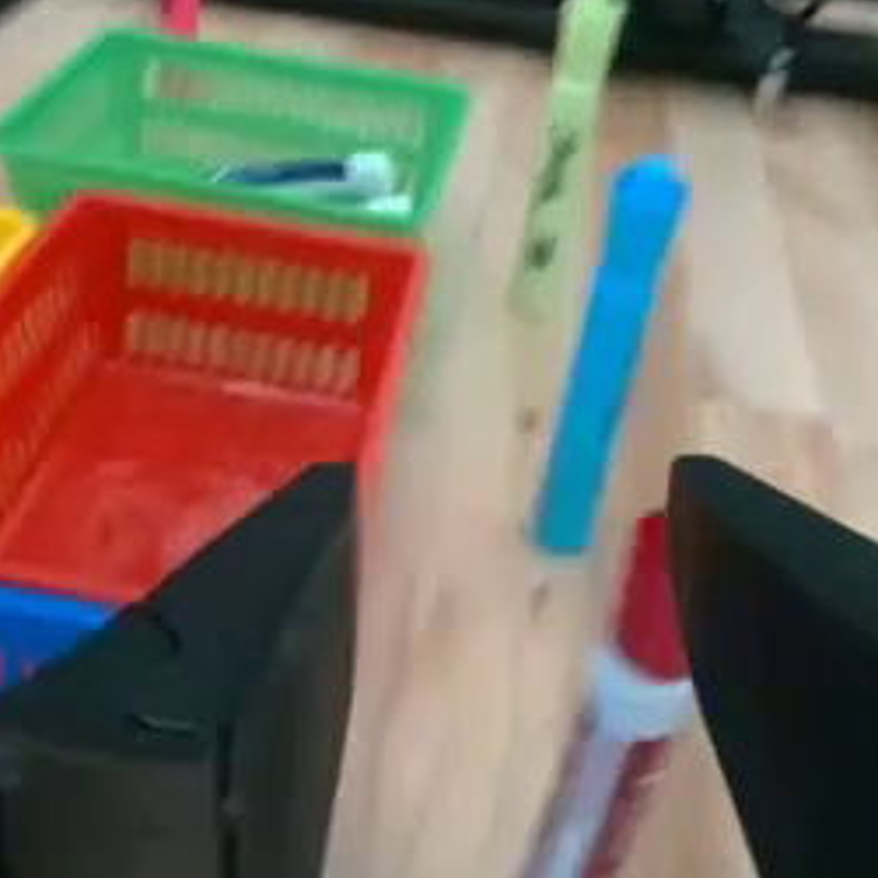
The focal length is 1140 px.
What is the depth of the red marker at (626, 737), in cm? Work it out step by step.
Real span ~ 1.5 cm
Endpoints: (578, 722), (665, 750)
Span in the image = sqrt((665 - 578)**2 + (750 - 722)**2) = 91 px
Distance = focal length * real span / span in the image = 1140 * 1.5 / 91 = 18.8 cm
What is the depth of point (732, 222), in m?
0.502
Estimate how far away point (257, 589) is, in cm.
7.7
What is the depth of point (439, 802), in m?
0.258
